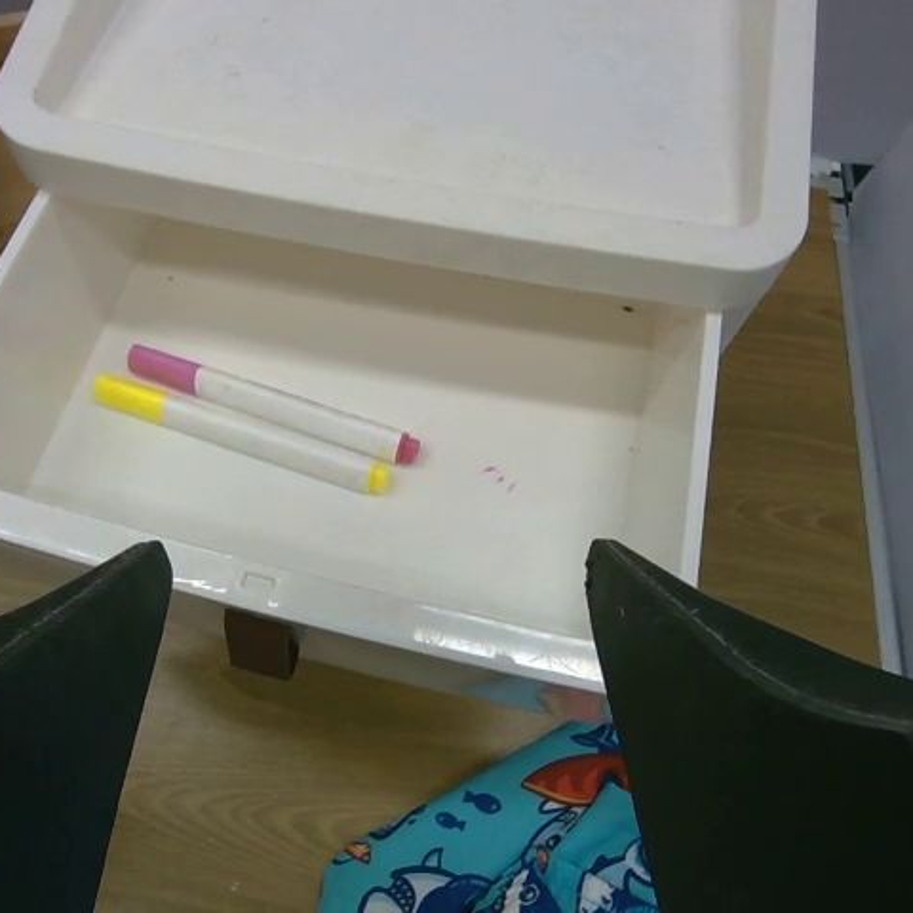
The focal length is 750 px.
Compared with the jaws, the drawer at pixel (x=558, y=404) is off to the right.
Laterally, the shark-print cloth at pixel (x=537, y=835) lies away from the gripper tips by 71mm to the right.
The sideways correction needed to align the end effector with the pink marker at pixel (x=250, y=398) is 53mm to the left.
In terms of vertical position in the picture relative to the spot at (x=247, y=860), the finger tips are further up.
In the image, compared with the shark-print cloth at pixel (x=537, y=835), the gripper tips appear higher.
